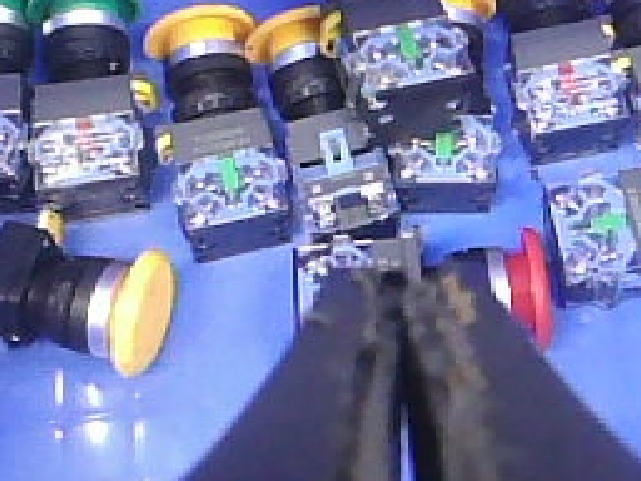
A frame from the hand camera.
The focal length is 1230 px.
What's the camera's distance to the spot at pixel (x=444, y=419)? Round it. Spell it out.
=> nine centimetres
Find the depth of the spot at pixel (x=281, y=336). Round it. Spell it out.
=> forty centimetres
Depth to the spot at pixel (x=46, y=11), please. Round it. Spell it out.
=> forty-two centimetres
Tell me how far into the scene the spot at pixel (x=466, y=397) sits, measured from the camera. Round it. Spell it out.
=> nine centimetres
